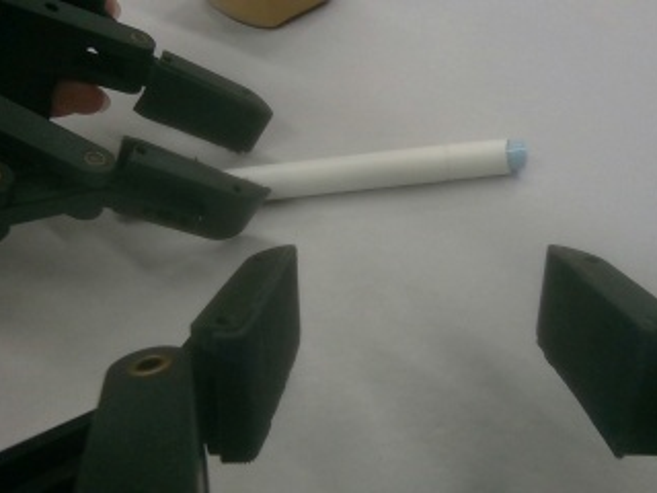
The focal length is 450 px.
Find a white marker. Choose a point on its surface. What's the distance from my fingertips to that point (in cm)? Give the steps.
Where the fingertips would meet: at (416, 272), depth ≈ 11.2 cm
White marker: at (491, 159), depth ≈ 16.2 cm
Forward = object depth − fingertip depth = 16.2 − 11.2 = 5.0 cm
Right of the fingertips ≈ 3.1 cm
Down from the fingertips ≈ -3.8 cm
Straight-line distance = √(forward² + right² + down²) = √(5.0² + 3.1² + (-3.8)²) = 7.0 cm
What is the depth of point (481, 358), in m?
0.126
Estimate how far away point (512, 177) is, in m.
0.166
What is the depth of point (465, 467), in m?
0.109
